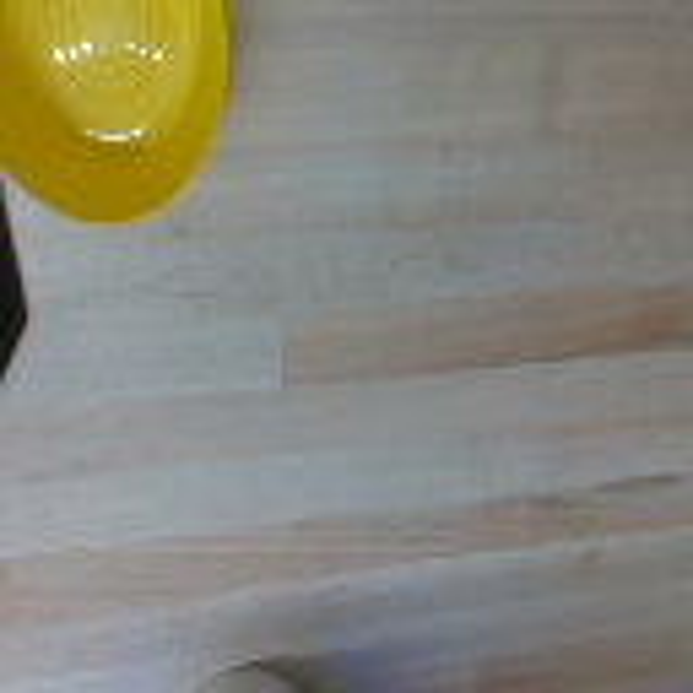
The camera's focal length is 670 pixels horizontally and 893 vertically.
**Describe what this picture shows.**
A shiny yellow dish sits at the top left of a pale wooden surface, with a dark object partly visible at the left edge and a greyish rounded object at the bottom edge.

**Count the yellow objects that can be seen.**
There is one yellow object.

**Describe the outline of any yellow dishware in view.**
It has a rounded, oval-looking outline, partly cut off by the photo's edge.

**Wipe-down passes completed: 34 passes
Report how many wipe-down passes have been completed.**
34 passes

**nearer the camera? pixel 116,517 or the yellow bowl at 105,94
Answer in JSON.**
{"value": "yellow bowl at 105,94"}

